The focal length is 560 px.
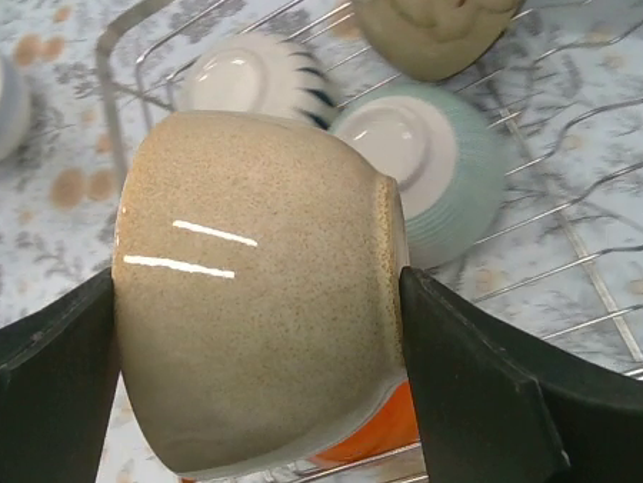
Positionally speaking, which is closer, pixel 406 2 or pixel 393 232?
pixel 393 232

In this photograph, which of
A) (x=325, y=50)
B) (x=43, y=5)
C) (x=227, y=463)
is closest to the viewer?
(x=227, y=463)

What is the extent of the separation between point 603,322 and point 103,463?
346mm

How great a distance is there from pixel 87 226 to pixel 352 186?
0.380m

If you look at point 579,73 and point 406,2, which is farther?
point 579,73

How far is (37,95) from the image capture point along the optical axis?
522 mm

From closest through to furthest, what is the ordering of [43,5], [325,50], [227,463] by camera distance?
[227,463], [325,50], [43,5]

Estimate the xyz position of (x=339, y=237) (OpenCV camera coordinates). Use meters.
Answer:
(0.004, -0.001, 0.138)

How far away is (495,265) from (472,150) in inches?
3.17

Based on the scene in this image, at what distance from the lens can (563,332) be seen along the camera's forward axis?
322 millimetres

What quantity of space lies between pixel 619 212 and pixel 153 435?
0.285m

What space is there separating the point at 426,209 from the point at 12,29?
0.514 metres

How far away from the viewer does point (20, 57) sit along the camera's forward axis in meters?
0.545

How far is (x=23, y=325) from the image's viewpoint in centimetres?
9.8

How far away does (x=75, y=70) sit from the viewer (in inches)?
20.07

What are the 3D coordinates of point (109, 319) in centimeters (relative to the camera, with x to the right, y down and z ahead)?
(-4.8, 1.8, 12.6)

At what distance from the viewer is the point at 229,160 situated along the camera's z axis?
140 mm

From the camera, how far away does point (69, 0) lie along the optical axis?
53.5 centimetres

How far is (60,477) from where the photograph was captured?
0.321ft

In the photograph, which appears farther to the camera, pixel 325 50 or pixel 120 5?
pixel 120 5

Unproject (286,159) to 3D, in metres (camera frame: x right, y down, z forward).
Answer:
(-0.009, -0.021, 0.142)

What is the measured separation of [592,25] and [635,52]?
0.030m

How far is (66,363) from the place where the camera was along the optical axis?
3.89 inches
